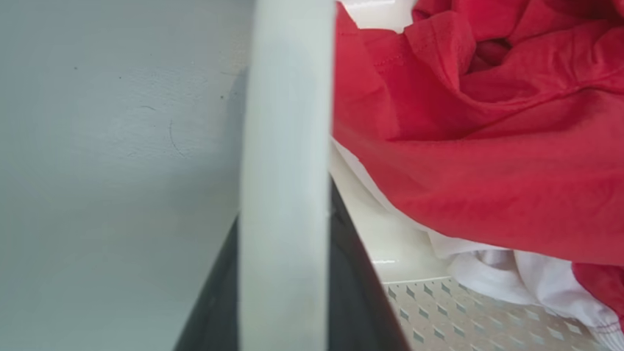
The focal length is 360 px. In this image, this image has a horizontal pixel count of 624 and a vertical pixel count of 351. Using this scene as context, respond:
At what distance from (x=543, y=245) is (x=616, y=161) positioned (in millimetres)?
44

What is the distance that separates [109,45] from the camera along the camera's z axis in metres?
0.18

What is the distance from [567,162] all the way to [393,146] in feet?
0.23

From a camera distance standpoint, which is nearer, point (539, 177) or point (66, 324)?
point (539, 177)

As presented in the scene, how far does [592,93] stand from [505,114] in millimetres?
36

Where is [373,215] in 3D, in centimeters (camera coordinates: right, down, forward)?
(3.6, 2.4, 21.2)

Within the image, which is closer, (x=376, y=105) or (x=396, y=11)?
(x=376, y=105)

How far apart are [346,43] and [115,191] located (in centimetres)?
14.9

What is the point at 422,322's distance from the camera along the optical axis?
19.3cm

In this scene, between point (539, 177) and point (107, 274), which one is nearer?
point (539, 177)

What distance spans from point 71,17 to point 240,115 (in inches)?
4.07

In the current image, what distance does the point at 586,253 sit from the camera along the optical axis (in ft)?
0.51

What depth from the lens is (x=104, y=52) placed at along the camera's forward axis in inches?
7.15

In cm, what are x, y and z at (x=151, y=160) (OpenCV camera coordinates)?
(-9.1, -0.8, 19.7)

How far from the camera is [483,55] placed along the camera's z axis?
0.589 feet

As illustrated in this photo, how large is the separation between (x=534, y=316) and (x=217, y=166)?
19.6 centimetres

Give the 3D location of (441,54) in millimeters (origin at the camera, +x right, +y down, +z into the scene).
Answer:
(59, -55, 162)

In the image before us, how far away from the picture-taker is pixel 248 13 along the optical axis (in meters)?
0.20

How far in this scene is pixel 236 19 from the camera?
7.74 inches

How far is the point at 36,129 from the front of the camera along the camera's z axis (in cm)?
17.8

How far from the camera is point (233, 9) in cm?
19.5
